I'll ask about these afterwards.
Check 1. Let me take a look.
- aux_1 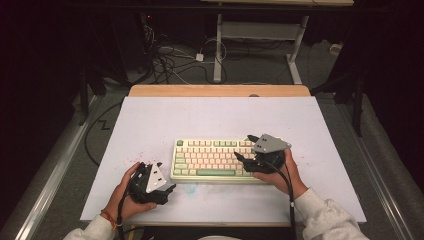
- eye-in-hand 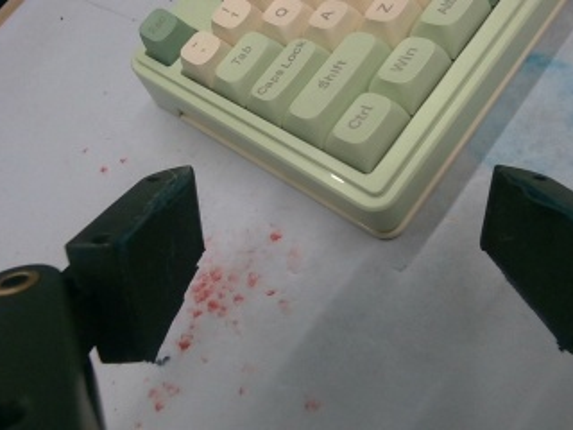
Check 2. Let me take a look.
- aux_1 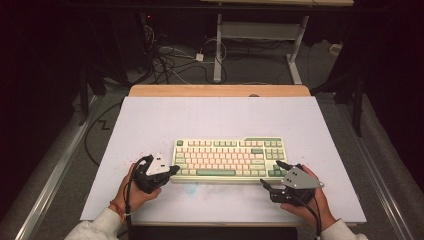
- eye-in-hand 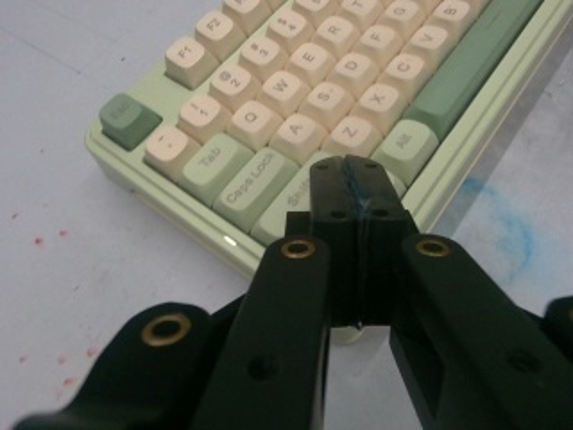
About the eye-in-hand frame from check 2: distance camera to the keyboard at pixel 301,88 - 15.9 cm.
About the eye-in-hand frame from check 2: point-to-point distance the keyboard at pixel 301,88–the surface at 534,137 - 10.2 cm.
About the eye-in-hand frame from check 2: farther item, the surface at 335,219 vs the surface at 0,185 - The surface at 0,185.
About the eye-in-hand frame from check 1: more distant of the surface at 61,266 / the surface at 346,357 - The surface at 61,266.
